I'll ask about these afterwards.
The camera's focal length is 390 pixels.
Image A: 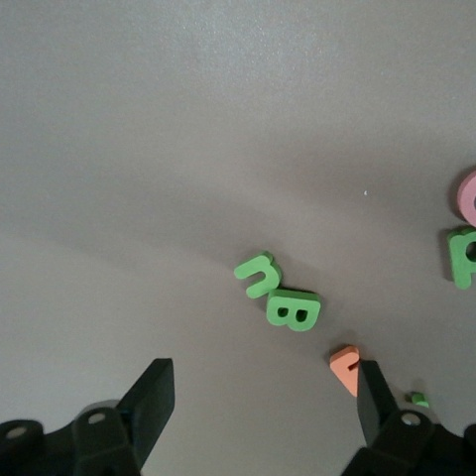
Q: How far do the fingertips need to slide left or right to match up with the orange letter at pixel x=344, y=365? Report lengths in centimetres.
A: right by 5
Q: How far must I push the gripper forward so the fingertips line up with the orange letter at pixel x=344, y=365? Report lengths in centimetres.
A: 8
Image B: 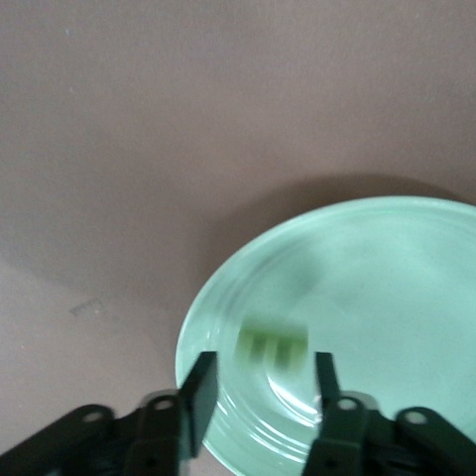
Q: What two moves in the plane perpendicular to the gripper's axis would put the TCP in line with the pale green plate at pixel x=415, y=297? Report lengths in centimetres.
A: right by 7 and up by 3
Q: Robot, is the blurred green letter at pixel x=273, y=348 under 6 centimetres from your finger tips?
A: Yes
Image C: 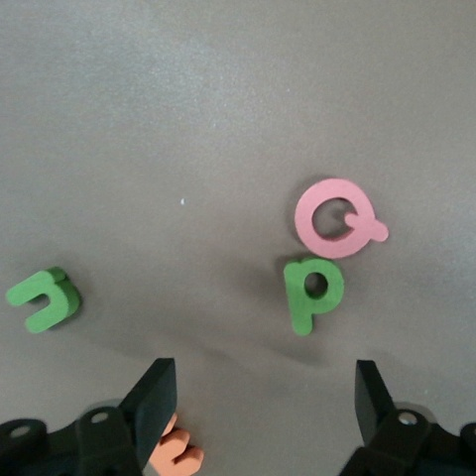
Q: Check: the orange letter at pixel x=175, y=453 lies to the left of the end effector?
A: Yes
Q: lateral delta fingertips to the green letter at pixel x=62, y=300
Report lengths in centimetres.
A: left by 9
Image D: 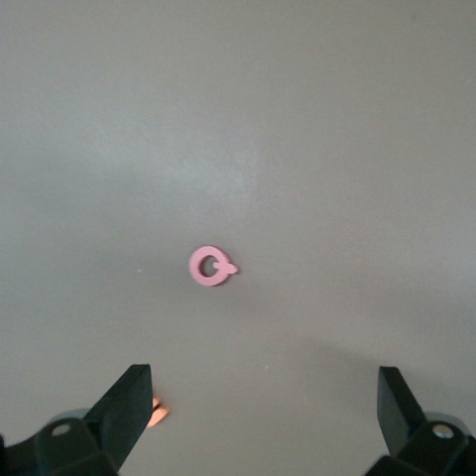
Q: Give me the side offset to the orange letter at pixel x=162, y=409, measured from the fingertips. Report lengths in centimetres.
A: left by 10
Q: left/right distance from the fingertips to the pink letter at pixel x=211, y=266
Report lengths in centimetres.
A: left by 6
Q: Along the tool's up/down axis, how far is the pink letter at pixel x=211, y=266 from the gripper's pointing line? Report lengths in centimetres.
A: up by 3
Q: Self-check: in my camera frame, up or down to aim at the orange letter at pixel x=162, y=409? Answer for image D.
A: down
